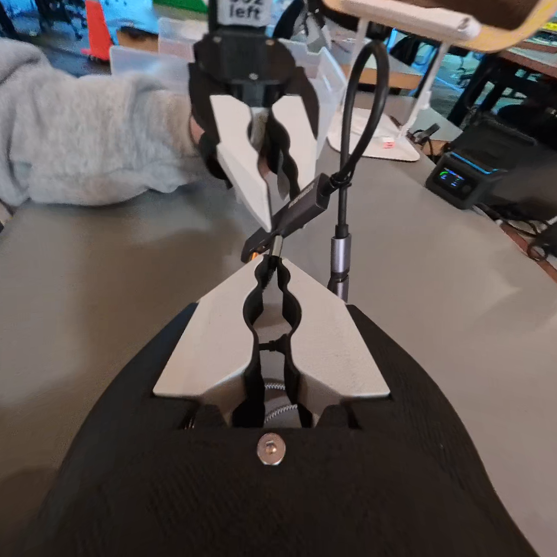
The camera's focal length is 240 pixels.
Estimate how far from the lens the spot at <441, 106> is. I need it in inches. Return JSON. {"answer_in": 113.6}
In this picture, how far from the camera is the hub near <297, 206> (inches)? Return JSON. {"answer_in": 5.5}
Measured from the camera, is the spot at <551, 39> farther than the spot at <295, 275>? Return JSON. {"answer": true}
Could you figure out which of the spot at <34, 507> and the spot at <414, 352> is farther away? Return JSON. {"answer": "spot at <414, 352>"}
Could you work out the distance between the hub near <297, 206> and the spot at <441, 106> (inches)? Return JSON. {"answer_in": 151.9}
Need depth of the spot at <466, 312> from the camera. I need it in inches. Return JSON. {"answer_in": 9.6}
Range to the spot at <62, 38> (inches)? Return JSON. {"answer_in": 110.2}
